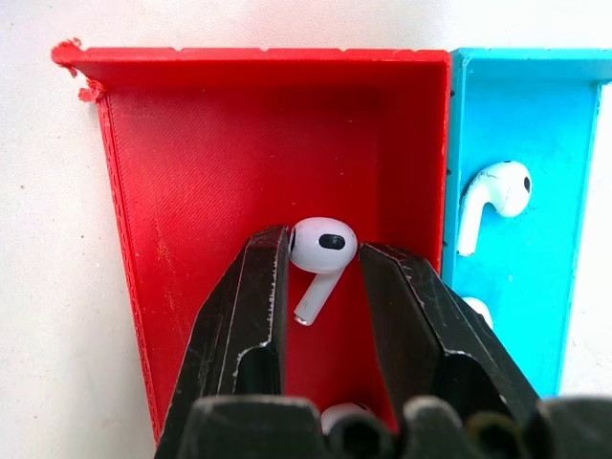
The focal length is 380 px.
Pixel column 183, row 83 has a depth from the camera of 3.4 inches.
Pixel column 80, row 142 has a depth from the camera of 3.7 inches.
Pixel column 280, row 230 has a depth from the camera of 3.8 inches.
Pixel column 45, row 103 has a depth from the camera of 3.5 inches.
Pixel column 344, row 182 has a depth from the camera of 4.2 inches.
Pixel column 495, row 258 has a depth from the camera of 4.9 inches.
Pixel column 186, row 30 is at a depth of 3.6 inches.
